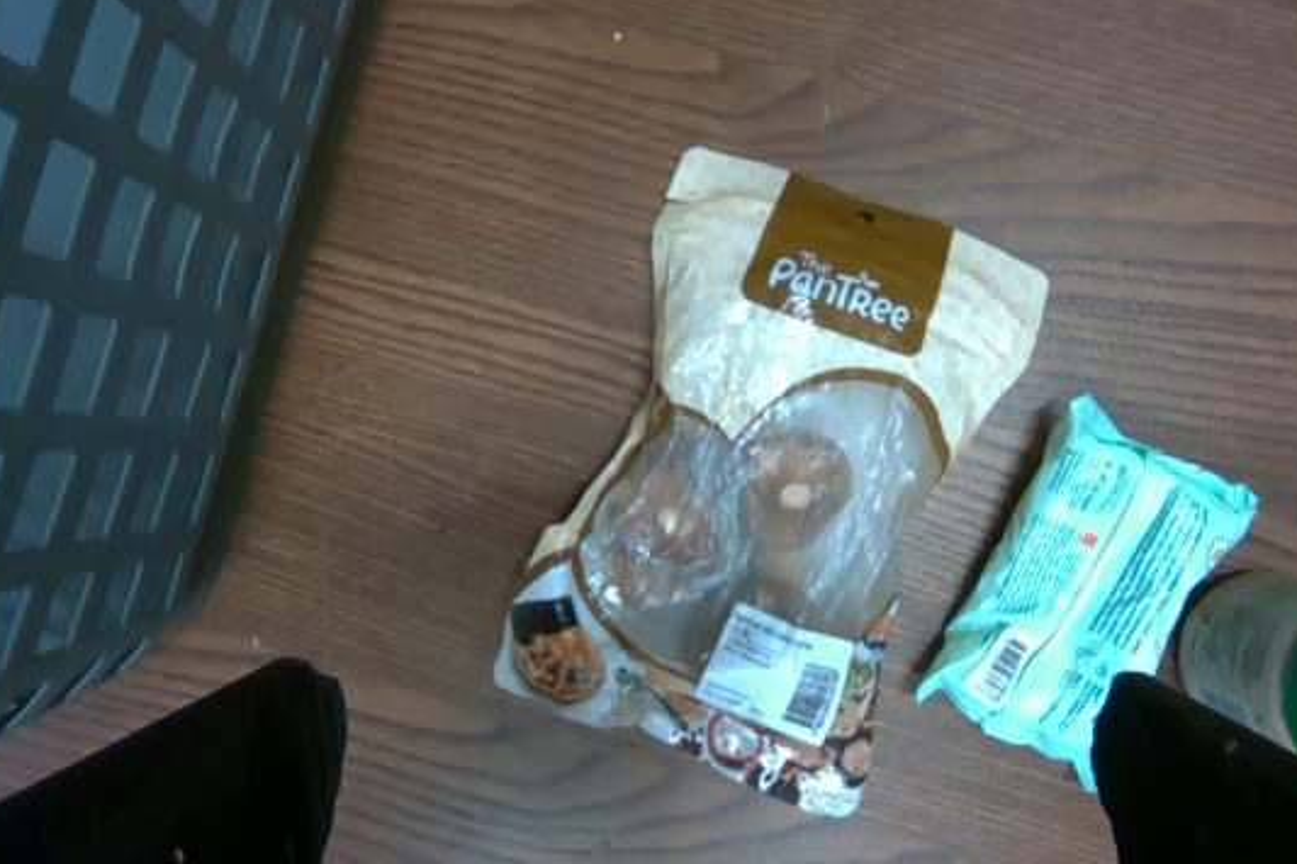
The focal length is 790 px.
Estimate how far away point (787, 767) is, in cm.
28.4
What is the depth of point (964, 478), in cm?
31.4
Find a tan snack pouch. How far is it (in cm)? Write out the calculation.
Location: (699, 624)
Endpoints: (668, 743), (875, 204)
Span in the image = √((875 - 668)² + (743 - 204)²) = 577 px
Real span ≈ 21.8 cm
Depth = focal length × real span / span in the image = 790 × 21.8 / 577 = 29.8 cm
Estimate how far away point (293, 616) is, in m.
0.315
